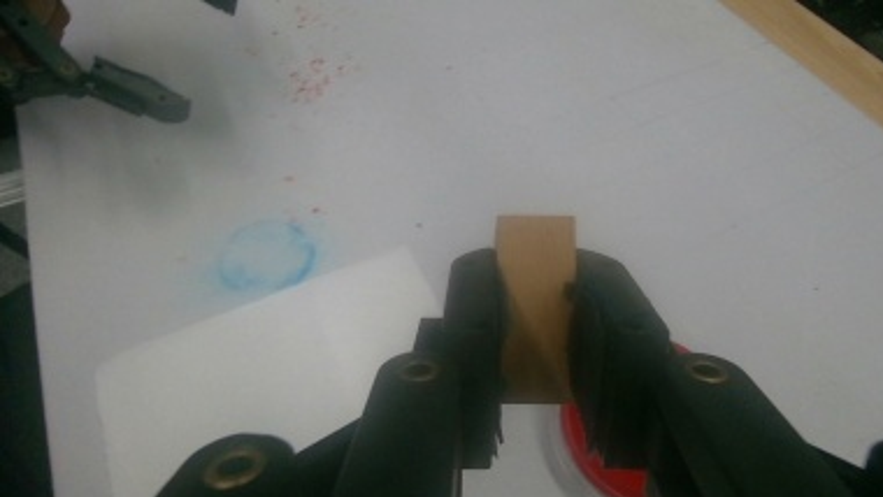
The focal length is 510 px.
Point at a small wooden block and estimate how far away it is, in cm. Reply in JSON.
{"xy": [535, 238], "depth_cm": 9.6}
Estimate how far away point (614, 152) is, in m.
0.31
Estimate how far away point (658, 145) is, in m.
0.32
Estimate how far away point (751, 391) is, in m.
0.07
